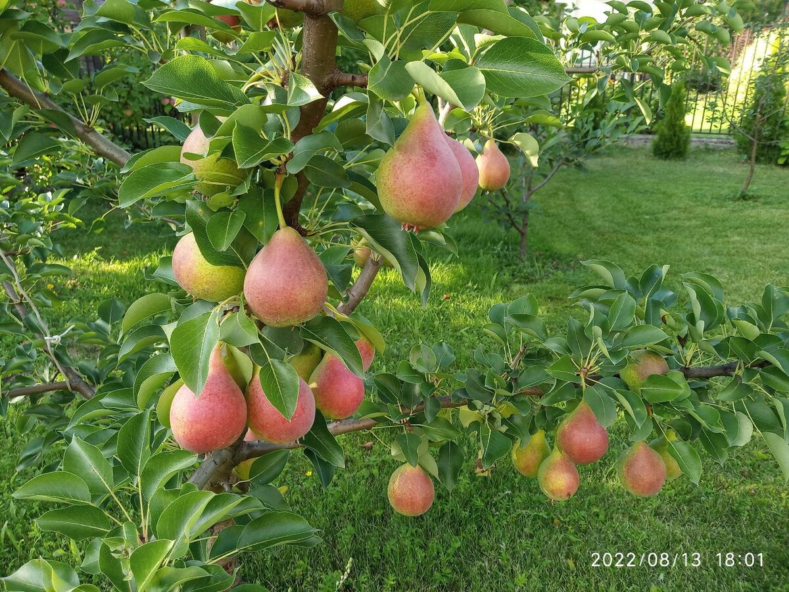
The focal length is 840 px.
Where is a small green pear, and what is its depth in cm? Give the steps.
Position in the image: (531, 454)
Endpoints: (518, 472), (544, 430)
Span in the image = √((544 - 518)² + (472 - 430)²) = 49 px
Real span ≈ 6.8 cm
Depth = focal length × real span / span in the image = 840 × 6.8 / 49 = 116.6 cm
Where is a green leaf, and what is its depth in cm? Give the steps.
Position in the image: (194, 83)
Endpoints: (154, 71), (248, 99)
Span in the image = √((248 - 154)² + (99 - 71)²) = 98 px
Real span ≈ 8.0 cm
Depth = focal length × real span / span in the image = 840 × 8.0 / 98 = 68.6 cm
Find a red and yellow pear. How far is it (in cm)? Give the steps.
Position in the image: (419, 174)
Endpoints: (418, 228), (423, 102)
Span in the image = √((423 - 418)² + (228 - 102)²) = 126 px
Real span ≈ 10.4 cm
Depth = focal length × real span / span in the image = 840 × 10.4 / 126 = 69.3 cm
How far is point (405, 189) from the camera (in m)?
0.684
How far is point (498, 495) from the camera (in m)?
1.533
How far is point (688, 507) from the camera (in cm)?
152.3
